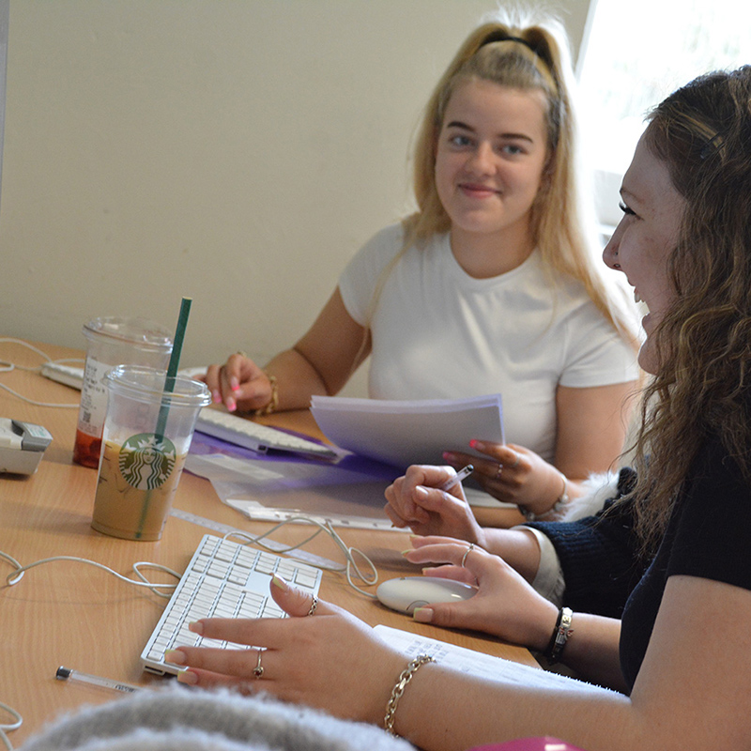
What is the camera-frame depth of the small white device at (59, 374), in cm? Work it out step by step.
Edges: (40, 371), (83, 379)
True size across the view ≈ 7.1 cm
Size in pixels = √((83 − 40)² + (379 − 371)²) = 44 px
Focal length ≈ 960 px
Depth = focal length × true size / size in pixels = 960 × 7.1 / 44 = 154.9 cm
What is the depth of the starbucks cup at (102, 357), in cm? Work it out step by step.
Edges: (107, 317), (95, 469)
True size across the view ≈ 18.9 cm
Size in pixels = √((107 − 95)² + (469 − 317)²) = 152 px
Depth = focal length × true size / size in pixels = 960 × 18.9 / 152 = 119.4 cm
